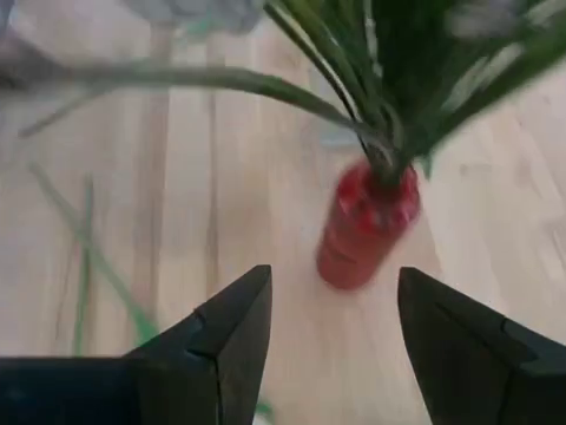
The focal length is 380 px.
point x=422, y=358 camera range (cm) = 9
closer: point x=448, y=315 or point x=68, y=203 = point x=448, y=315
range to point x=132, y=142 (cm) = 37
